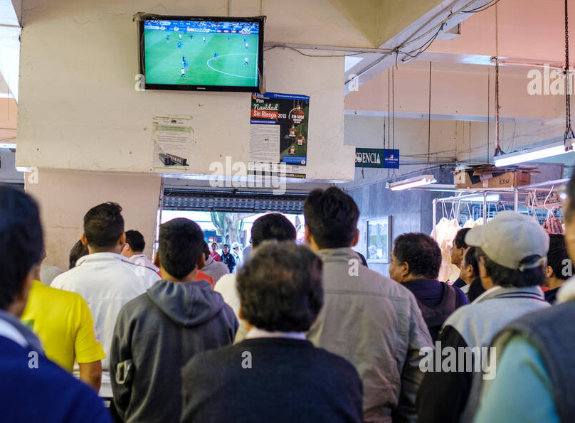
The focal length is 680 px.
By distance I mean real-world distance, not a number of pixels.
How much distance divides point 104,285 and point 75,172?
10.3ft

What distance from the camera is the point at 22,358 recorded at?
119cm

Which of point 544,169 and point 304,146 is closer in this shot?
point 304,146

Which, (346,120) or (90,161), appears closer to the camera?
(90,161)

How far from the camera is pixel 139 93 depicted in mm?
6107

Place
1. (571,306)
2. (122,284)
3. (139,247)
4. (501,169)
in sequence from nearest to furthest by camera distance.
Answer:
(571,306), (122,284), (139,247), (501,169)

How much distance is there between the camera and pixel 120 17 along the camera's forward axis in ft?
20.2

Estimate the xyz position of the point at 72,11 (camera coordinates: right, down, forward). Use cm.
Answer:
(-195, -181, 606)

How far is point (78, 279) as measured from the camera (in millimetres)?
3504

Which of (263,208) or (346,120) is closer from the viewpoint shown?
(346,120)

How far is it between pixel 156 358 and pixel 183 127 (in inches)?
146

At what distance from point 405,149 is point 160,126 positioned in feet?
32.9

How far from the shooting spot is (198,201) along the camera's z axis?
2024cm

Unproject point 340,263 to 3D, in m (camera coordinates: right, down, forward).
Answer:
(0.21, 0.21, 2.77)

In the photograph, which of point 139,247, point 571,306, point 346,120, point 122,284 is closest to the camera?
point 571,306

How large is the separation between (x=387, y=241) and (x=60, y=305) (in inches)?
627

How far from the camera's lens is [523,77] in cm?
1050

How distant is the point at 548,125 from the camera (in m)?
11.9

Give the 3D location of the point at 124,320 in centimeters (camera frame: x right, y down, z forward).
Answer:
(-69, 46, 284)

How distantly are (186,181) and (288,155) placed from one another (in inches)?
529

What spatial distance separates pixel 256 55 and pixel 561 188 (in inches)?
229

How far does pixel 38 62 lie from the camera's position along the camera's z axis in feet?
19.5

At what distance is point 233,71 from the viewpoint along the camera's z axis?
593 centimetres
